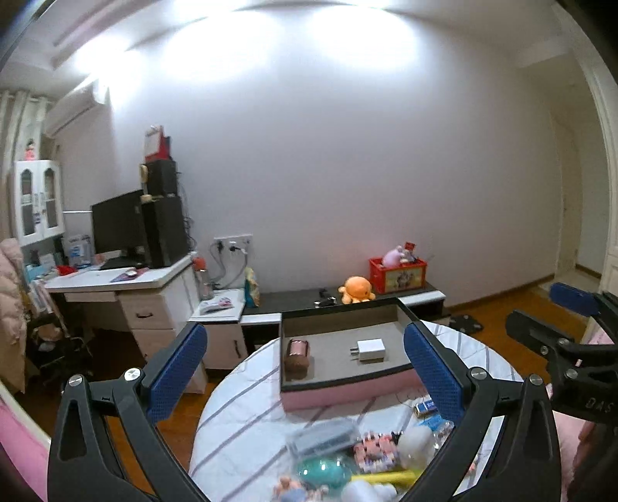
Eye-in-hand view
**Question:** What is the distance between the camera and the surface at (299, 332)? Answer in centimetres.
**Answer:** About 52.2cm from the camera.

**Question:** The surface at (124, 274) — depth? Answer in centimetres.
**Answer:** It's about 104.1cm away.

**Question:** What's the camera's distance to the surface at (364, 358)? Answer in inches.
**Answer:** 16.0in.

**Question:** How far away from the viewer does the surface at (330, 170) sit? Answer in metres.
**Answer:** The depth is 1.370m.

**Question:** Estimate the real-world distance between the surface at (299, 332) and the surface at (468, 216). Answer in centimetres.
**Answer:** Straight line: 167.3cm.

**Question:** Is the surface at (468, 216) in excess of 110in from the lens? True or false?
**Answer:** False.

